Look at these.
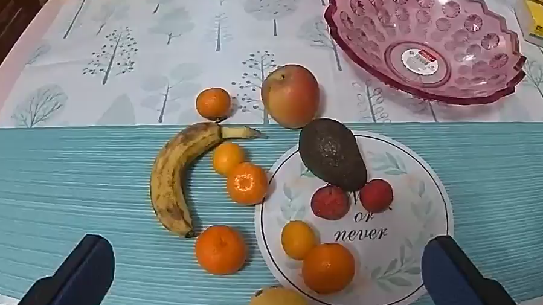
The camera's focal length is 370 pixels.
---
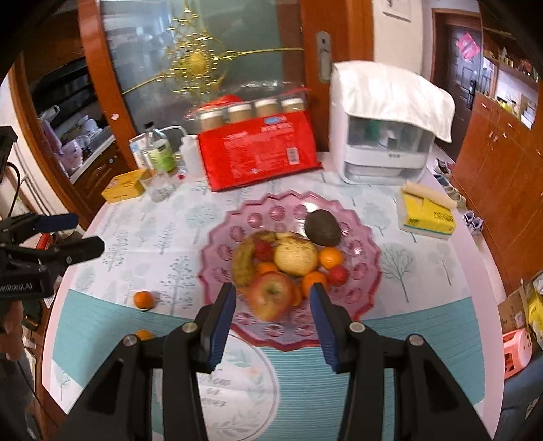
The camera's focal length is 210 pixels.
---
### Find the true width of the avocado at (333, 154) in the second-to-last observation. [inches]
2.2 inches

